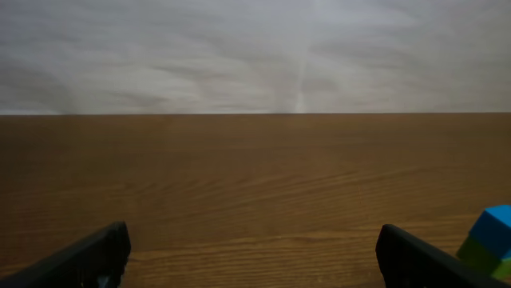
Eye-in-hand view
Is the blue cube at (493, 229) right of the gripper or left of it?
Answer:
right
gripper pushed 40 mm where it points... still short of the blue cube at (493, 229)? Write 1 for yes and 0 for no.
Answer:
1
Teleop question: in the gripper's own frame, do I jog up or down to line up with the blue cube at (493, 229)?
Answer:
down
